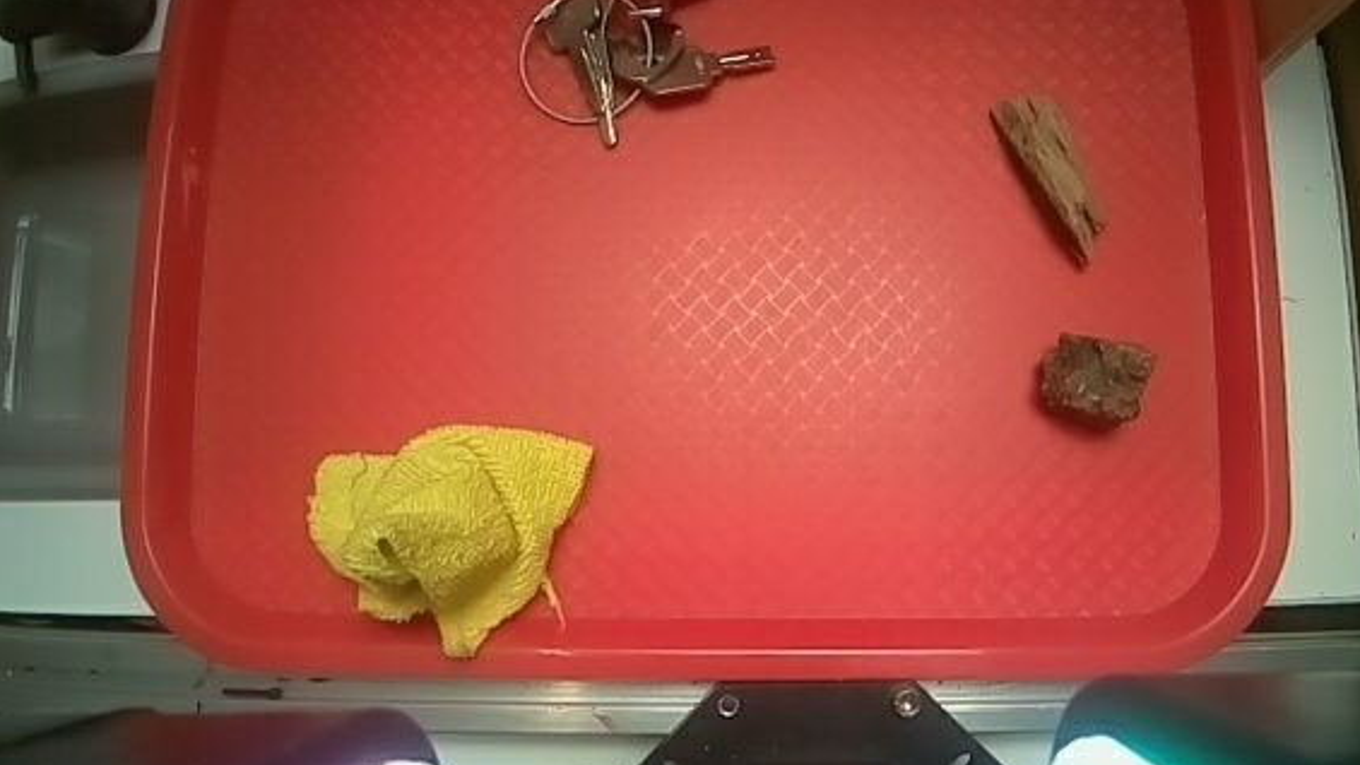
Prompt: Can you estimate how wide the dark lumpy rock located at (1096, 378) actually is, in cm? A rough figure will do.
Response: Roughly 4 cm

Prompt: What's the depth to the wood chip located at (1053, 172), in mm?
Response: Roughly 285 mm

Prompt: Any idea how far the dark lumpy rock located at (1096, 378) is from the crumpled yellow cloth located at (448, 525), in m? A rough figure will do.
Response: Roughly 0.23 m

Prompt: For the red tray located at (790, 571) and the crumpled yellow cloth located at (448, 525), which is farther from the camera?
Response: The red tray

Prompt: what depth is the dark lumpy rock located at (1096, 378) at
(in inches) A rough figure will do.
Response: Roughly 11 in

